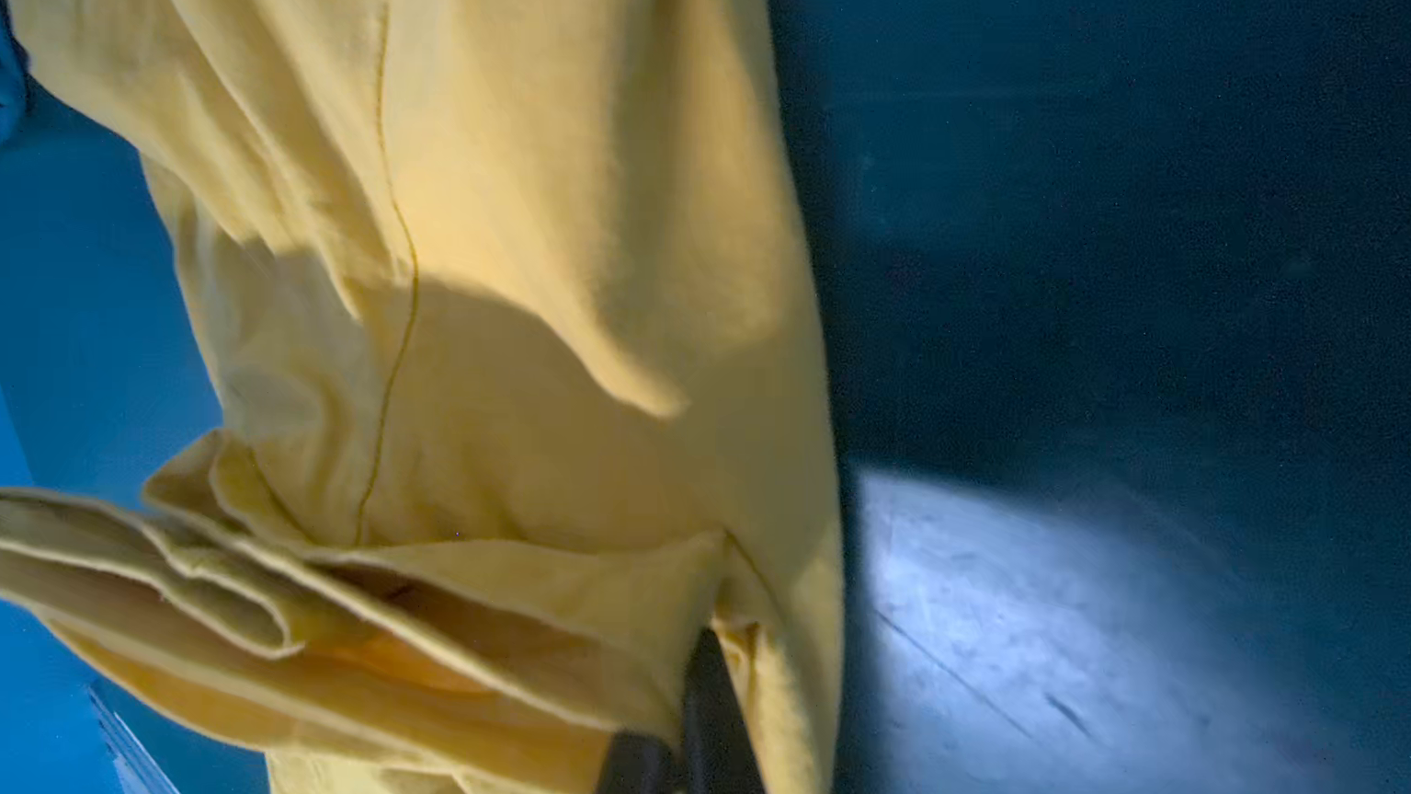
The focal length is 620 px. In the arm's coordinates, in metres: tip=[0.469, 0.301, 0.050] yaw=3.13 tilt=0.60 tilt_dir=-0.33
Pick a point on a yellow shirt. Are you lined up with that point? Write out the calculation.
Yellow shirt: pixel (409, 28)
Where the gripper would land if lowered vertically: (739, 562)
Gap right in the image ≈ -0.064 m
Gap up in the image ≈ 0.092 m
Image right, in the arm's axes = (cos(yaw), sin(yaw)) = (cos(3.13), sin(3.13)) = (-1.000, 0.012)
Image up, in the arm's axes = (-sin(yaw), cos(yaw)) = (-0.012, -1.000)
Move = gap right × image right + gap up × image up = -0.064 × (-1.000, 0.012) + 0.092 × (-0.012, -1.000) = (0.063, -0.093) m
Goal = tip + move = (0.469, 0.301) + (0.063, -0.093) = (0.532, 0.208) m
Length of the move = √(0.063² + (-0.093)²) = 0.112 m
Lined up (within 0.02 m)? 0.112 ≥ 0.02, so no
